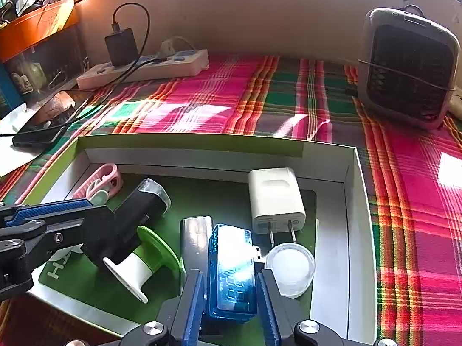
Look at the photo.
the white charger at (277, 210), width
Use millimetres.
32 mm.
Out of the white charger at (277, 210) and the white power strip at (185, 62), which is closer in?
The white charger.
